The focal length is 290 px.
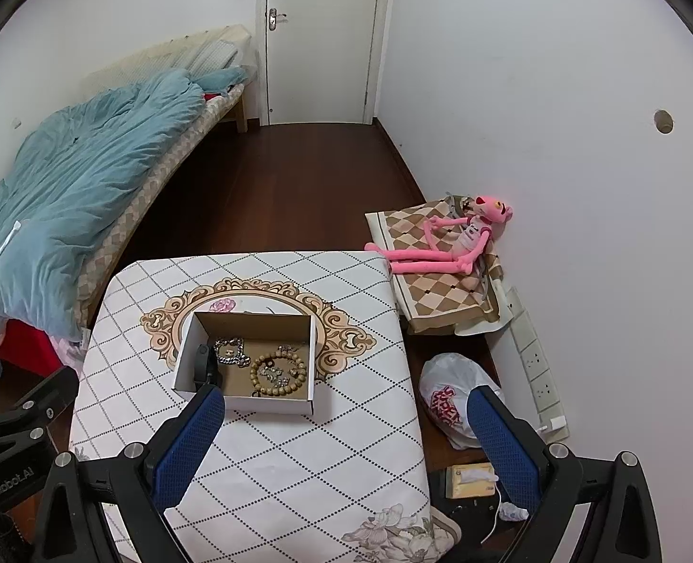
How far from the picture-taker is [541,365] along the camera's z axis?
1.982 feet

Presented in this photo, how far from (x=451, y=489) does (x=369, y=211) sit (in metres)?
1.226

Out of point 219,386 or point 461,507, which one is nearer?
point 219,386

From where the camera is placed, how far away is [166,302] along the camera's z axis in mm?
468

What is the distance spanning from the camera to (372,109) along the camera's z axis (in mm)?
2163

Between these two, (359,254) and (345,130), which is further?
(345,130)

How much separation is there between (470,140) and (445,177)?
25.3cm

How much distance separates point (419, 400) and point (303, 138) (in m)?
1.930

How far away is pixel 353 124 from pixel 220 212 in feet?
4.991

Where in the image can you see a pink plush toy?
(455,241)

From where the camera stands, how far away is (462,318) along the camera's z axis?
2.526 ft

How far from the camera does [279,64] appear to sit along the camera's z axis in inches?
69.33

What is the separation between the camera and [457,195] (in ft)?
3.461

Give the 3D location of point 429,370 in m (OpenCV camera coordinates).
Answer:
(0.243, 0.257, 0.809)

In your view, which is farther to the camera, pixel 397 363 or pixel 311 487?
pixel 397 363

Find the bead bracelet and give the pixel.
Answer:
(277, 374)

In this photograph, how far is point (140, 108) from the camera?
1.007m

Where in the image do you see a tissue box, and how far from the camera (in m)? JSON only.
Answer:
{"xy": [470, 479], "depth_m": 0.584}

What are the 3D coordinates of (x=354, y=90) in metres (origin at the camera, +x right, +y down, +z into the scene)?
(0.067, -1.558, 2.015)

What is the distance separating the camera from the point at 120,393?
345mm

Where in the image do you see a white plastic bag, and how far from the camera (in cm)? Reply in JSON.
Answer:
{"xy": [447, 393], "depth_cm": 68.3}
